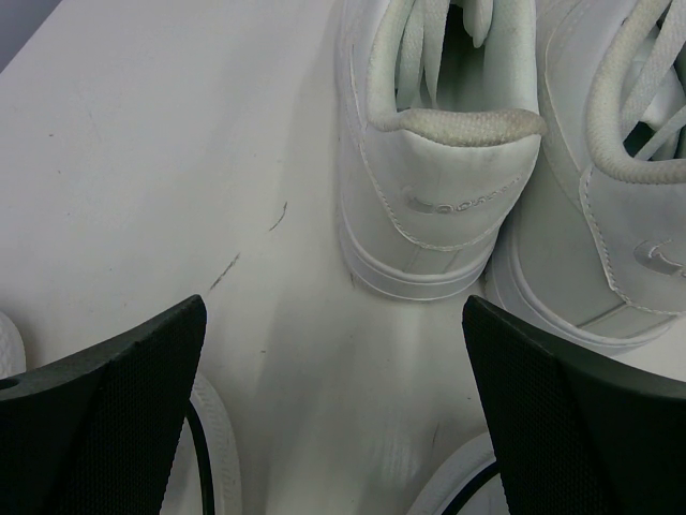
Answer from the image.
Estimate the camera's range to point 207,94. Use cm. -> 26.9 centimeters.
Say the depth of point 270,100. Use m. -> 0.266 meters.
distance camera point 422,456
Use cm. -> 17.6 centimeters.
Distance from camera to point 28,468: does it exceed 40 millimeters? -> Yes.
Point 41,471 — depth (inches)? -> 2.7 inches.
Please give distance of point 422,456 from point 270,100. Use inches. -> 8.6 inches.
